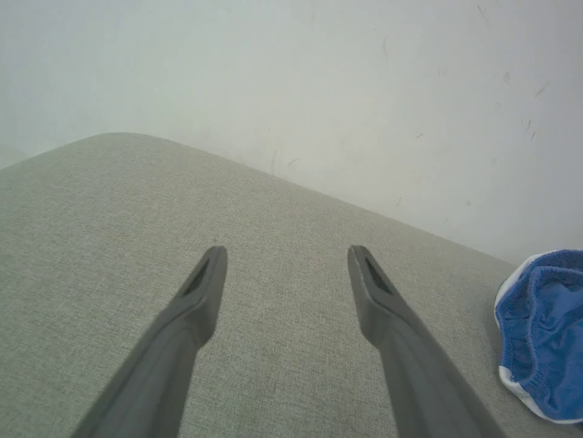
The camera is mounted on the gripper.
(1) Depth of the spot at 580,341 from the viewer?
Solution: about 0.219 m
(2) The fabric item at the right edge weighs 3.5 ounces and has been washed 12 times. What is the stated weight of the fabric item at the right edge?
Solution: 3.5 ounces
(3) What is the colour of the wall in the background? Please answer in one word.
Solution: White
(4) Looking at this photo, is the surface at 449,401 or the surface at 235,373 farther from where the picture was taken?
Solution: the surface at 235,373
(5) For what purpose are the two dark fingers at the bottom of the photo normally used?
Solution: Grasping and holding objects
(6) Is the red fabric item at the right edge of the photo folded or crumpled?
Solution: The fabric item is blue, not red; it appears crumpled.
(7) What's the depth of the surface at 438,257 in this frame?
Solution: about 0.405 m
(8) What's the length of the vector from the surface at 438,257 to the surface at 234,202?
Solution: about 0.287 m
